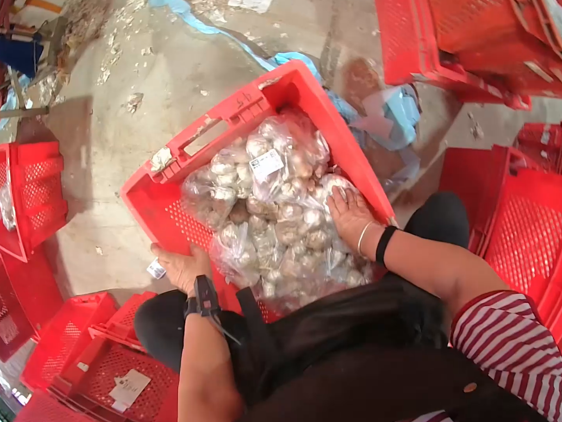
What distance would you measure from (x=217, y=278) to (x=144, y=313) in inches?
8.08

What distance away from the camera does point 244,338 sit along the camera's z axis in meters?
0.380

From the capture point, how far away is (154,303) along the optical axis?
40.1 centimetres

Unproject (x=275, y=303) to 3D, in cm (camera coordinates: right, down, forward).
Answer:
(-1.4, 25.3, 62.3)

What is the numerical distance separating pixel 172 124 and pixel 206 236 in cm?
35.8

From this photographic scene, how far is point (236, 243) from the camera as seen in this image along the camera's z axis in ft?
1.934

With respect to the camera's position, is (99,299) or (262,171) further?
(99,299)

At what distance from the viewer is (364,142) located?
2.177 feet

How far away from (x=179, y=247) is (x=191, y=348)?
0.758ft

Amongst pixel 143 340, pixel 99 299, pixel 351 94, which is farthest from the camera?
pixel 99 299

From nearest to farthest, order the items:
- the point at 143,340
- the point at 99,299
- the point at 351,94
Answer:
the point at 143,340 < the point at 351,94 < the point at 99,299

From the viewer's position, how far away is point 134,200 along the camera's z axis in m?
0.432

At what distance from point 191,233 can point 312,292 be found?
13.19 inches

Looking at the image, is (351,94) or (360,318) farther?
(351,94)

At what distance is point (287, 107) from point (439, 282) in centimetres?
51.6

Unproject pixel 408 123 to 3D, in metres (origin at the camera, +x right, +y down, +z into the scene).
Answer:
(0.382, -0.258, 0.606)

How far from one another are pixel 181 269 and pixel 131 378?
0.430 m

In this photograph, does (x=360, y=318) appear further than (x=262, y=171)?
No

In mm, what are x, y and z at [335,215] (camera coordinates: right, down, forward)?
(116, 10, 508)

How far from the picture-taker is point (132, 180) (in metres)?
0.388

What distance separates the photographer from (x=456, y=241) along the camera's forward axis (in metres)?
0.411

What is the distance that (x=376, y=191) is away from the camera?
1.347 feet

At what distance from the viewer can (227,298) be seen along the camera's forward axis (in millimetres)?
534
